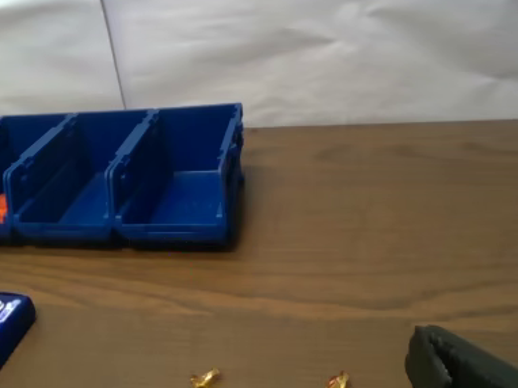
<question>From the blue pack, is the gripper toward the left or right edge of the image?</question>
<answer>right</answer>
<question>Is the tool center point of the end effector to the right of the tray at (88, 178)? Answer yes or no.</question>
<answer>Yes.</answer>
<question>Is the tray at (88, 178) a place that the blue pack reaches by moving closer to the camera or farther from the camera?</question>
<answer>farther</answer>
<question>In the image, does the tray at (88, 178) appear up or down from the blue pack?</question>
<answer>up</answer>
